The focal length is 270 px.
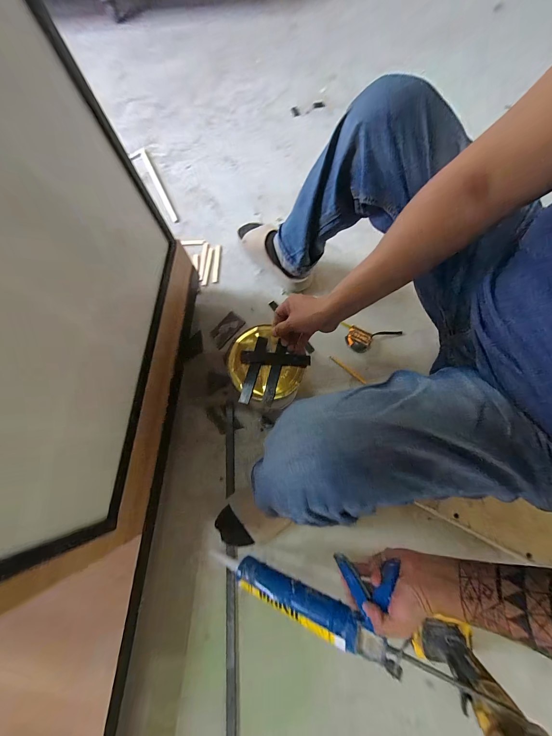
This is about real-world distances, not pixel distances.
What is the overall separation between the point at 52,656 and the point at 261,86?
178.1 cm

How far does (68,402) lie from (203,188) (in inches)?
32.24

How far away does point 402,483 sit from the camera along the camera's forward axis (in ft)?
0.742

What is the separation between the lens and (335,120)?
1000 millimetres

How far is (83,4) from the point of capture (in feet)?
3.659

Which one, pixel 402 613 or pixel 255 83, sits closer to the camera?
pixel 402 613

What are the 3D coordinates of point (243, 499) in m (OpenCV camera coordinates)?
(-0.085, 0.337, 0.690)

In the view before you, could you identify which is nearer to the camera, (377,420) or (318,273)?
(377,420)

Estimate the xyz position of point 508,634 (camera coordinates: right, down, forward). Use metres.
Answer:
(0.262, 0.300, 0.304)

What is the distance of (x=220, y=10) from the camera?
45.04 inches

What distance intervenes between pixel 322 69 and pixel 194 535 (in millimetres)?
1684

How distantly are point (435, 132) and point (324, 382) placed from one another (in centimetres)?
53.1

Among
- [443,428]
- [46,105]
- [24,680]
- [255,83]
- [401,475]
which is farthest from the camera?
[255,83]

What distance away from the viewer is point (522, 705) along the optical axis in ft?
2.177

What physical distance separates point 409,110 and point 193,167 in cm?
86.5

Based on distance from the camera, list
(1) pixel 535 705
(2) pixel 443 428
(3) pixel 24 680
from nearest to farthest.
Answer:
1. (2) pixel 443 428
2. (3) pixel 24 680
3. (1) pixel 535 705

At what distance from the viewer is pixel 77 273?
62.4 cm

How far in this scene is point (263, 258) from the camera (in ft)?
2.704

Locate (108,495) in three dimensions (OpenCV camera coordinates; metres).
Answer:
(-0.424, 0.322, 0.682)

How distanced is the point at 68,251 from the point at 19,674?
2.781ft

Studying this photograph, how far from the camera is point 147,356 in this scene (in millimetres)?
591

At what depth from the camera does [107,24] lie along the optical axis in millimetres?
1214

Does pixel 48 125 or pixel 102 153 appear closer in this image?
pixel 48 125
